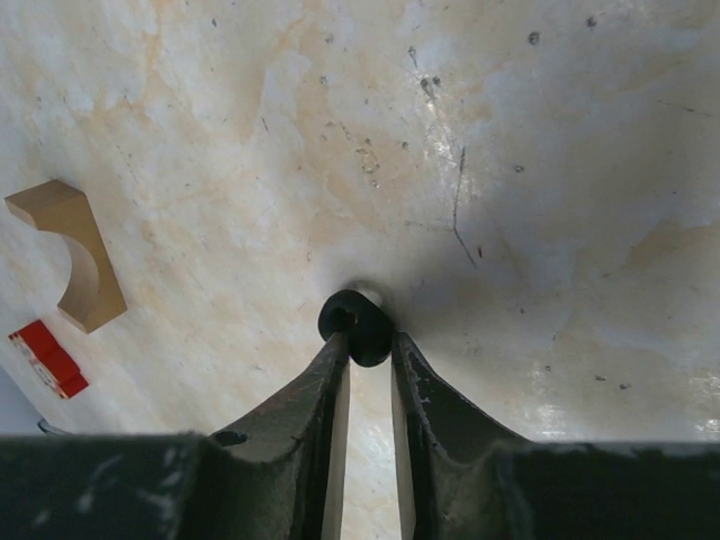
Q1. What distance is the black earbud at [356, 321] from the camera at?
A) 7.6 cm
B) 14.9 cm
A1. B

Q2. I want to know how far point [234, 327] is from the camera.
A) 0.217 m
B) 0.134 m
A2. A

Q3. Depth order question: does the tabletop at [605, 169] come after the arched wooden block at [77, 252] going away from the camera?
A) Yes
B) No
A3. B

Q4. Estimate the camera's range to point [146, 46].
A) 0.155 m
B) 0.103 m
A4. A

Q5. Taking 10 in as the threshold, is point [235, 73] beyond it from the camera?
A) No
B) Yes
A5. A

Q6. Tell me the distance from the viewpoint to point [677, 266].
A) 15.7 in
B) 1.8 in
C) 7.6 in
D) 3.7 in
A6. D

